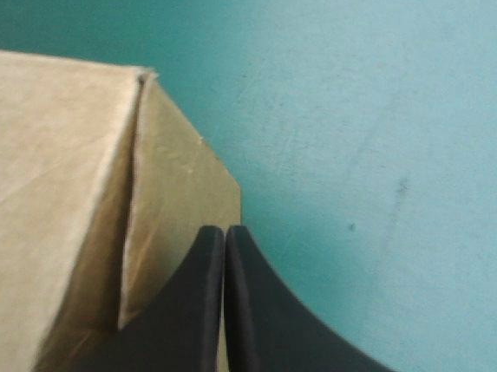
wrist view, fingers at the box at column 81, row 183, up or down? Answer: Up
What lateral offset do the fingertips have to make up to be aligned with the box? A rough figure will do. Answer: 31 mm to the left
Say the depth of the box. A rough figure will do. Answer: 93 mm
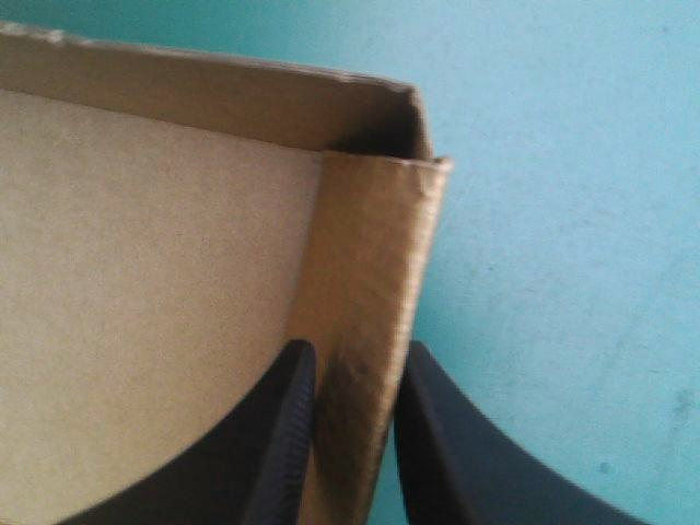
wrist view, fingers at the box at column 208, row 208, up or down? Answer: Up
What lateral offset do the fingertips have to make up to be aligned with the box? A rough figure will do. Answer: 54 mm to the left
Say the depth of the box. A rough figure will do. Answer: 202 mm
